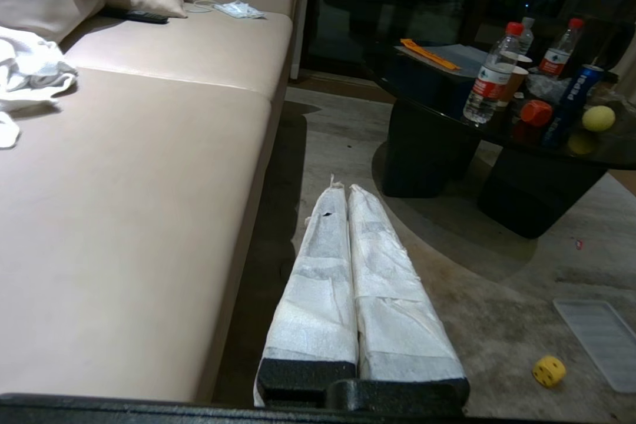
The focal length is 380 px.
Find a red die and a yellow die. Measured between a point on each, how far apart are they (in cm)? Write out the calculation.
Red die: pixel (536, 111), depth ≈ 92.3 cm
Yellow die: pixel (549, 371), depth ≈ 85.8 cm
Offset across the image ≈ 61.1 cm
Depth offset = 92.3 - 85.8 = 6.5 cm
Distance = √(offset across the image² + depth offset²) = √(61.1² + 6.5²) = 61.4 cm
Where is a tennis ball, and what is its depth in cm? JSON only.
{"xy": [598, 118], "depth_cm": 95.4}
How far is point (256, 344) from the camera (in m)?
0.848
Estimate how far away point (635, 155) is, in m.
0.908
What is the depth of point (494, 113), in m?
0.974
